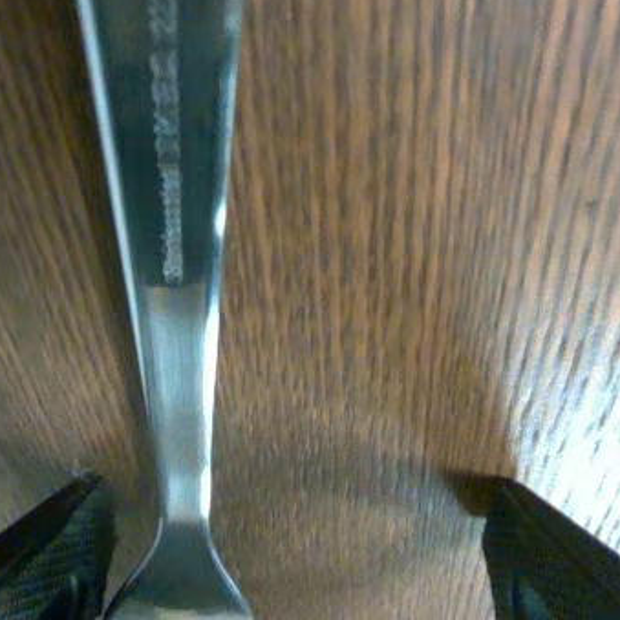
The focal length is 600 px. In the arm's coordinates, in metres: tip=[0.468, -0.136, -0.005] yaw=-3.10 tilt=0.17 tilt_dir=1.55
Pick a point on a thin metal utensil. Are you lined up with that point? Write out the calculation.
Thin metal utensil: pixel (160, 8)
Spot straight below the gripper: (293, 501)
Offset right in the image ≈ -0.012 m
Offset up in the image ≈ 0.073 m
Image right, in the arm's axes = (cos(yaw), sin(yaw)) = (cos(-3.10), sin(-3.10)) = (-0.999, -0.042)
Image up, in the arm's axes = (-sin(yaw), cos(yaw)) = (0.042, -0.999)
Move = offset right × image right + offset up × image up = -0.012 × (-0.999, -0.042) + 0.073 × (0.042, -0.999) = (0.015, -0.072) m
New position = tip + move = (0.468, -0.136) + (0.015, -0.072) = (0.483, -0.208) m
Distance to move = √(0.015² + (-0.072)²) = 0.074 m
Lined up (within 0.02 m)? 0.074 ≥ 0.02, so no
